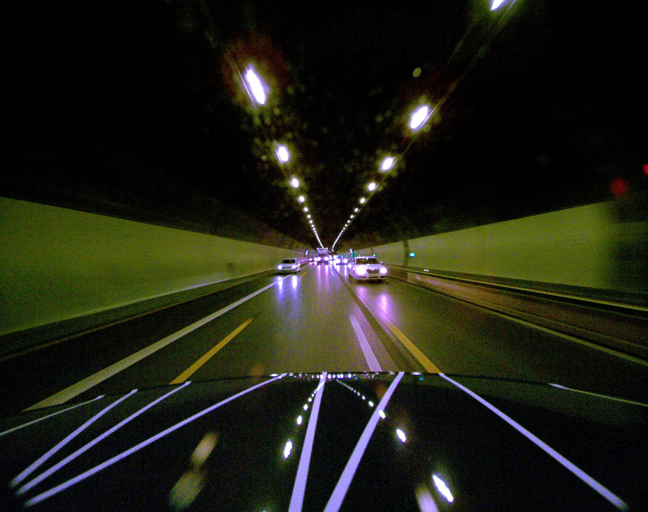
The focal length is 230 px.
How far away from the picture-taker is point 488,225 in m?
13.1

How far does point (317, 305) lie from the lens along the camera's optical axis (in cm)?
762

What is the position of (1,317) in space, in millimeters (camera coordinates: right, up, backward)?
(-7017, -1269, -4930)

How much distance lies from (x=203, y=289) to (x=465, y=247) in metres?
16.8

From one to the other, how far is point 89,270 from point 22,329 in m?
2.14

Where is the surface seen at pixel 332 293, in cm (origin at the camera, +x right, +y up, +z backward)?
(31, -153, -986)

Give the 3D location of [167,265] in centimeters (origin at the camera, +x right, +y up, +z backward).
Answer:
(-715, -30, -1029)

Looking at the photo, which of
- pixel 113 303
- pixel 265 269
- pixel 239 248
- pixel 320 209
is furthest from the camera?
pixel 320 209

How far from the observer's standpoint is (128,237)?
818cm

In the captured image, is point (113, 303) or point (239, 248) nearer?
point (113, 303)

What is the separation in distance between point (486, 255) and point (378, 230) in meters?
21.1

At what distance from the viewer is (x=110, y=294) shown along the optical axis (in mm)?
7444

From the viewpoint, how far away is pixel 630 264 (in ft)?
23.6

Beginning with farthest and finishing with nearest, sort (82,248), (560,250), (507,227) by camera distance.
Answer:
(507,227) → (560,250) → (82,248)

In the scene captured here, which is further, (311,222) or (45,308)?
(311,222)

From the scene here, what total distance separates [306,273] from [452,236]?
504 inches

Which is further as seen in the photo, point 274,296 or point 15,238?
point 274,296

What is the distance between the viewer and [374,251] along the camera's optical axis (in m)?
45.8

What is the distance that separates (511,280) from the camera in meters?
11.5

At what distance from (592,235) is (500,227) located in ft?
13.8

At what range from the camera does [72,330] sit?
5534 millimetres

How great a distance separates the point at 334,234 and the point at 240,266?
53.1 meters

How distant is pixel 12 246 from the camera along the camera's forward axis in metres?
5.22
